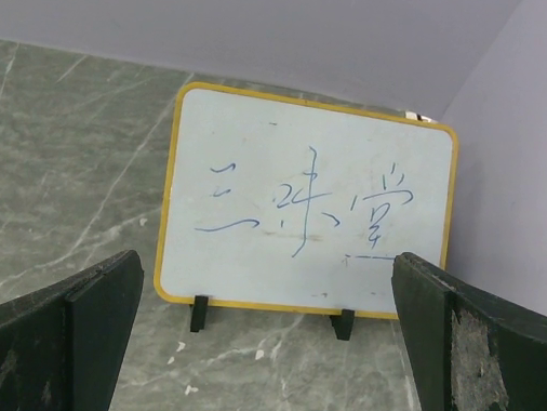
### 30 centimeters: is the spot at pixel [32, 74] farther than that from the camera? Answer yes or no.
yes

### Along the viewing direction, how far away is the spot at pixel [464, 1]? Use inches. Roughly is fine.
roughly 20 inches

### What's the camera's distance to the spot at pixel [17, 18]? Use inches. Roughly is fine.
roughly 23 inches

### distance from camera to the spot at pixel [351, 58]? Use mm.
roughly 593 millimeters

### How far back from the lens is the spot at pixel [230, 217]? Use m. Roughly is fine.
roughly 0.41 meters

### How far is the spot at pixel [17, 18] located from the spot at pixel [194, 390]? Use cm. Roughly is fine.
roughly 53 centimeters

